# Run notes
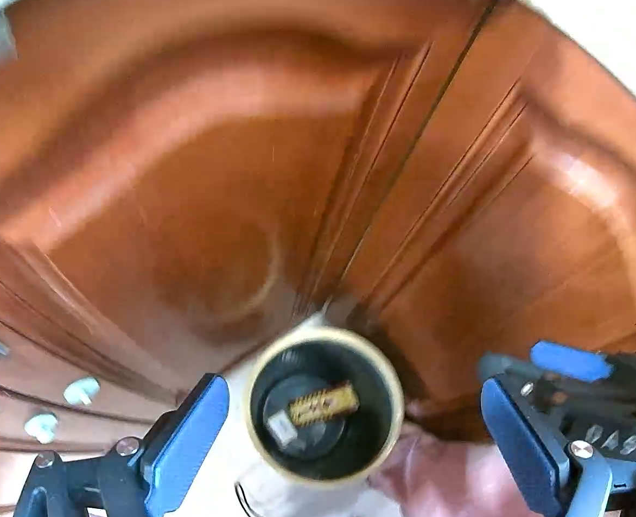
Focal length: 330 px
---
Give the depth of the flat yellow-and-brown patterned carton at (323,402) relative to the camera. From where the picture was taken, the flat yellow-and-brown patterned carton at (323,402) is about 59.8 centimeters away.
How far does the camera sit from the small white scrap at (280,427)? The small white scrap at (280,427) lies at roughly 53.5 centimeters from the camera.
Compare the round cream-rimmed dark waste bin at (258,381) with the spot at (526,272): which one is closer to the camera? Of the round cream-rimmed dark waste bin at (258,381) and the spot at (526,272), the shallower in depth is the spot at (526,272).
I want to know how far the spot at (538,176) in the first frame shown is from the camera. The picture puts the spot at (538,176) in the first frame shown at a depth of 21.5 centimeters.
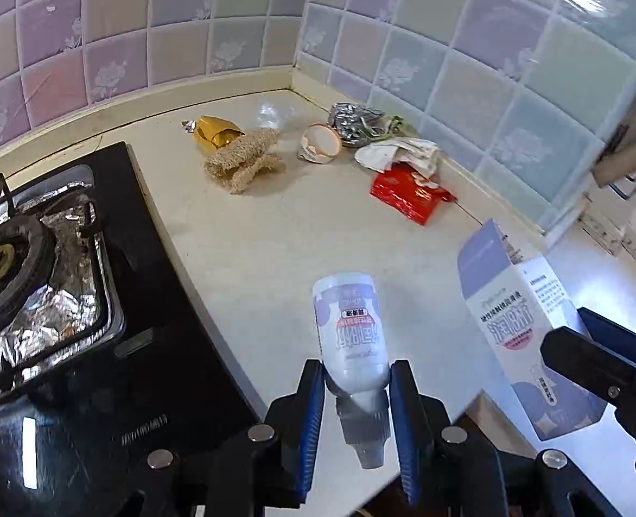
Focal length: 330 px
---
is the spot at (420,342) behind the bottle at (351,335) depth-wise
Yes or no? yes
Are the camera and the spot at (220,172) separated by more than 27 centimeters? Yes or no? yes
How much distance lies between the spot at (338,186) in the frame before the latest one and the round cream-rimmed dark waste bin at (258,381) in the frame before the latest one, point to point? The 3D distance between the spot at (338,186) in the frame before the latest one and the round cream-rimmed dark waste bin at (258,381) in the frame before the latest one comes to 31.8 centimeters.
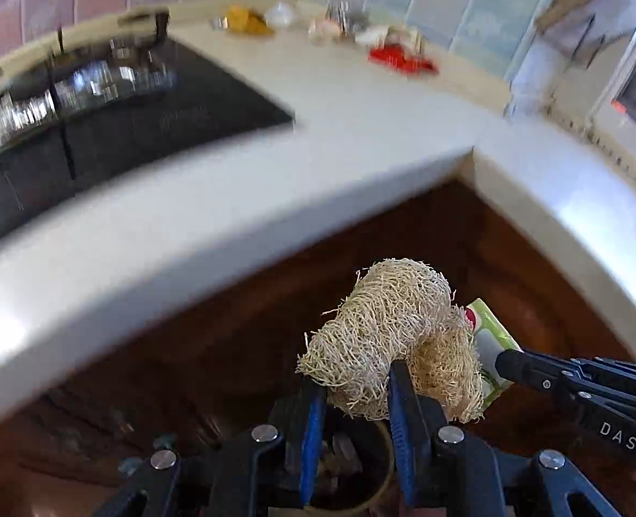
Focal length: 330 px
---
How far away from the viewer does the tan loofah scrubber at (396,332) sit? The camera is separated from the tan loofah scrubber at (396,332) by 12.2 centimeters.
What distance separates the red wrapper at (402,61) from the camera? The scene depth at the red wrapper at (402,61) is 41.3 centimeters.
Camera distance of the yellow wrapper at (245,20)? The yellow wrapper at (245,20) sits 39.2 centimeters from the camera.
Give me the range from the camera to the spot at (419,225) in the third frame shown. Along the camera's viewing axis, the spot at (419,225) in the third frame shown is 37.8 centimeters out.
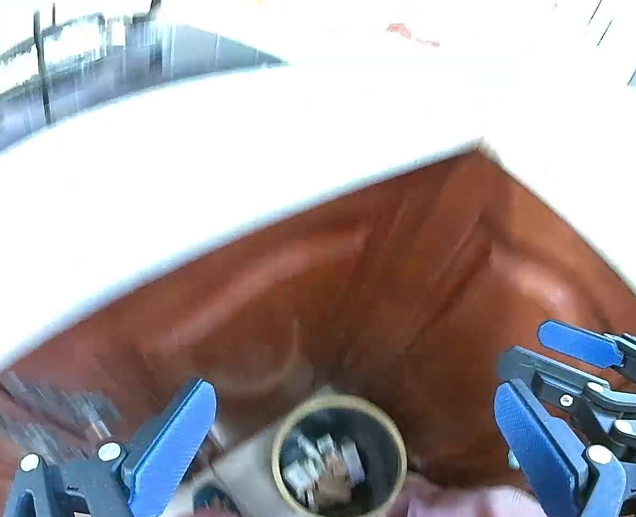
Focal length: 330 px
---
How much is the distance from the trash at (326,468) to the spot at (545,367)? A string stretched from the trash at (326,468) to the spot at (545,367) would measure 64.5 centimeters.
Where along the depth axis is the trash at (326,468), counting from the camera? From the viewpoint of this photo, the trash at (326,468) is 61.0 centimeters away.
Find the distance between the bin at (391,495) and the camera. In camera coordinates, the bin at (391,495) has a depth of 45.1 centimeters.
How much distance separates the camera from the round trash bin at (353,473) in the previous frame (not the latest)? The round trash bin at (353,473) in the previous frame (not the latest) is at a depth of 65.5 centimeters.
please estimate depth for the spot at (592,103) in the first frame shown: The distance between the camera and the spot at (592,103) in the first frame shown comes out to 14.9 centimeters.
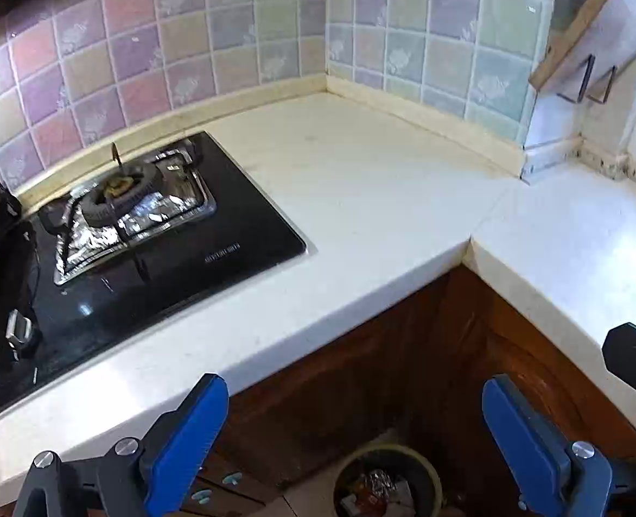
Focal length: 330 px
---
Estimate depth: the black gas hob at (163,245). The distance between the camera and the black gas hob at (163,245) comes out to 33.3 centimeters.
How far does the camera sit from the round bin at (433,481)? The round bin at (433,481) appears at a camera distance of 55.8 centimeters.
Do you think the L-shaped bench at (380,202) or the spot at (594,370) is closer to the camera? Between the L-shaped bench at (380,202) and the spot at (594,370), the one that comes first in depth is the spot at (594,370).
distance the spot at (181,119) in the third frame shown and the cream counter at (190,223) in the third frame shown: The direct distance between the spot at (181,119) in the third frame shown and the cream counter at (190,223) in the third frame shown works out to 10.9 centimeters.
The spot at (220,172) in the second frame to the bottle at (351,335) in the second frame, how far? The direct distance between the spot at (220,172) in the second frame and the bottle at (351,335) in the second frame works out to 28.2 centimeters.
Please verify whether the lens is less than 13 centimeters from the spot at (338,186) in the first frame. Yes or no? no
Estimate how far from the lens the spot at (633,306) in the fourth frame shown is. The distance between the lens and the spot at (633,306) in the fourth frame shown is 19.3 centimeters.
